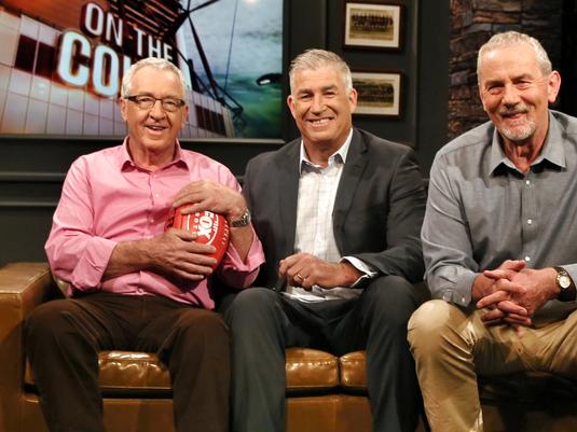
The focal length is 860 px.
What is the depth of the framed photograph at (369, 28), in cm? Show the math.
Opposite edges: (344, 25), (400, 25)
True size ~ 25.0 cm
Size in the image = 400 - 344 = 56 px
Distance from the camera = focal length * true size / size in the image = 860 * 25.0 / 56 = 383.9 cm
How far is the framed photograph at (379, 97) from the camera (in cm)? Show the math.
Opposite edges: (353, 85), (401, 85)
True size ~ 21.3 cm
Size in the image = 401 - 353 = 48 px
Distance from the camera = focal length * true size / size in the image = 860 * 21.3 / 48 = 381.6 cm
